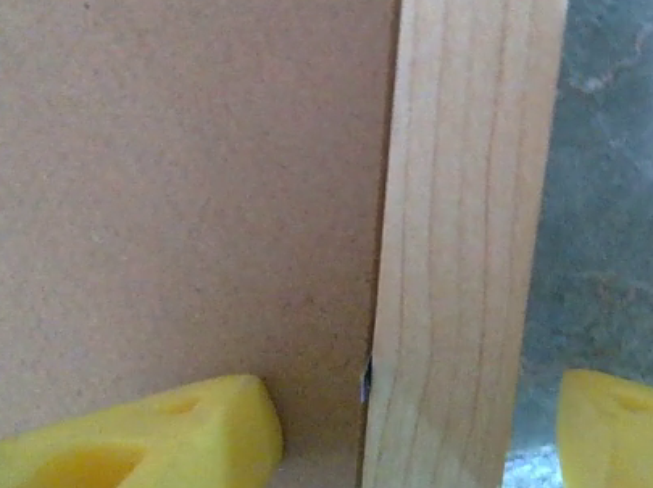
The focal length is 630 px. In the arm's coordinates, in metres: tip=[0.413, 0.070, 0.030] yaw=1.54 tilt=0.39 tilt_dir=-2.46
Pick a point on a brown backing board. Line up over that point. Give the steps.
Brown backing board: pixel (134, 121)
Spot straight below the gripper: (406, 396)
Error right in the picture ~ -0.042 m
Error up in the picture ~ 0.041 m
Picture right, in the arm's axes = (cos(yaw), sin(yaw)) = (cos(1.54), sin(1.54)) = (0.031, 1.000)
Picture up, in the arm's axes = (-sin(yaw), cos(yaw)) = (-1.000, 0.031)
Move = error right * picture right + error up * picture up = -0.042 * (0.031, 1.000) + 0.041 * (-1.000, 0.031) = (-0.042, -0.041) m
New position = tip + move = (0.413, 0.070) + (-0.042, -0.041) = (0.371, 0.029) m
Length of the move = sqrt((-0.042)**2 + (-0.041)**2) = 0.059 m
Lined up to begin with (within 0.02 m)? 0.059 >= 0.02, so no
